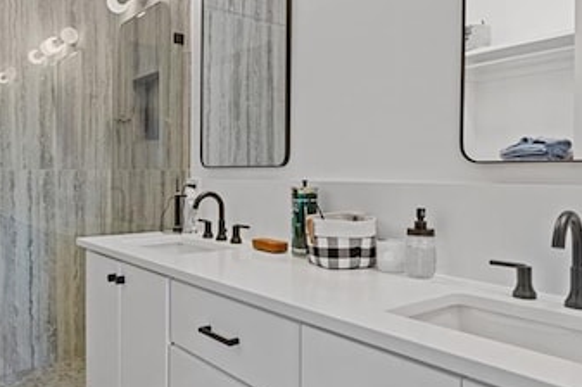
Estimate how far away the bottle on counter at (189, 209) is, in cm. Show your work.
Opposite edges: (190, 177), (190, 233)
Physical size ≈ 23.8 cm
Apparent size = 233 - 177 = 56 px
Focal length ≈ 540 px
Depth = focal length * physical size / apparent size = 540 * 23.8 / 56 = 229.5 cm
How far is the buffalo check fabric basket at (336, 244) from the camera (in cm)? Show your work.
Opposite edges: (306, 240), (376, 240)
Physical size ≈ 18.7 cm
Apparent size = 376 - 306 = 70 px
Depth = focal length * physical size / apparent size = 540 * 18.7 / 70 = 144.3 cm
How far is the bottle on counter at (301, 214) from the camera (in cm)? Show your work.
Opposite edges: (305, 179), (305, 255)
Physical size ≈ 23.2 cm
Apparent size = 255 - 179 = 76 px
Depth = focal length * physical size / apparent size = 540 * 23.2 / 76 = 164.8 cm
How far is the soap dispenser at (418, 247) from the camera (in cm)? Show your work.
Opposite edges: (420, 207), (420, 278)
Physical size ≈ 17.4 cm
Apparent size = 278 - 207 = 71 px
Depth = focal length * physical size / apparent size = 540 * 17.4 / 71 = 132.3 cm
